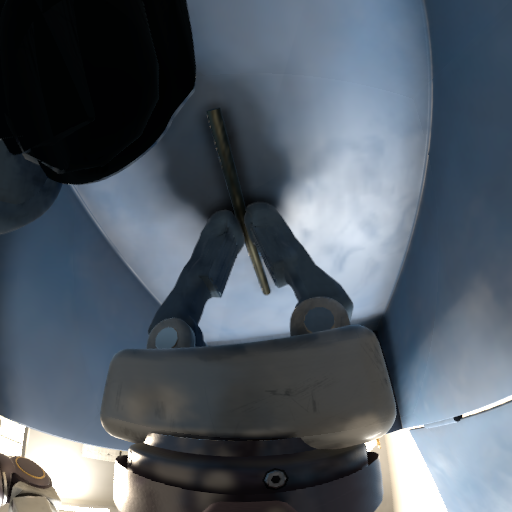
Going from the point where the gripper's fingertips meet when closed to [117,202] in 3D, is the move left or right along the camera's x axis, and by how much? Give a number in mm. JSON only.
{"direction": "left", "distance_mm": 70}

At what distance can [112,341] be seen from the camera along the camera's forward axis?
11.3 centimetres

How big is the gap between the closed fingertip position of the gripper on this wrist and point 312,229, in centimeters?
3.9

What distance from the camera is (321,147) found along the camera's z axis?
0.311 ft

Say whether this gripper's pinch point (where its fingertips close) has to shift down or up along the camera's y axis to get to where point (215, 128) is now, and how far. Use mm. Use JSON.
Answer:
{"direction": "up", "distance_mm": 33}

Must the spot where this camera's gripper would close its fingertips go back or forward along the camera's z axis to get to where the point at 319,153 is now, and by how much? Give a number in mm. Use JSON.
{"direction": "back", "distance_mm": 25}

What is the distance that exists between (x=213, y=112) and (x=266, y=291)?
11.5cm

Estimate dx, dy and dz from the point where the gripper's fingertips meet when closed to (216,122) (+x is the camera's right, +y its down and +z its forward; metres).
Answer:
(-0.009, -0.035, -0.042)

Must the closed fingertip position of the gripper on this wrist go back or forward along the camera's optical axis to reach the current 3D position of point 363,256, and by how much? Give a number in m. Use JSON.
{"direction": "forward", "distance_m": 0.024}

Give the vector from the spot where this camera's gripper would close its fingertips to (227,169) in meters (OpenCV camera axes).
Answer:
(-0.006, -0.020, -0.027)

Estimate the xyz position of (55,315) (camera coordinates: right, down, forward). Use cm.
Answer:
(-9.4, 2.8, 7.8)

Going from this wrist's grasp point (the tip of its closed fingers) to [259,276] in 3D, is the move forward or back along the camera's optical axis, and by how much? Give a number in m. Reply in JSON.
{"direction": "forward", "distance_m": 0.024}

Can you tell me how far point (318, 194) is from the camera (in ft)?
0.370

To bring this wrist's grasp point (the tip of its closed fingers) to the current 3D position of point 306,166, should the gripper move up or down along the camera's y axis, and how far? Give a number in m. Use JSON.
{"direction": "up", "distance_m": 0.024}

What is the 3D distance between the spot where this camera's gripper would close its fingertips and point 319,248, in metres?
0.050

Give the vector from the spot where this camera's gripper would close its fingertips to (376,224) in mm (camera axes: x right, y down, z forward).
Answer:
(79, -2, 5)

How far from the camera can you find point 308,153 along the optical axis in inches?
3.82

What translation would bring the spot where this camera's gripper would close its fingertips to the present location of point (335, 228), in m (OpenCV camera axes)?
(0.052, 0.002, 0.007)
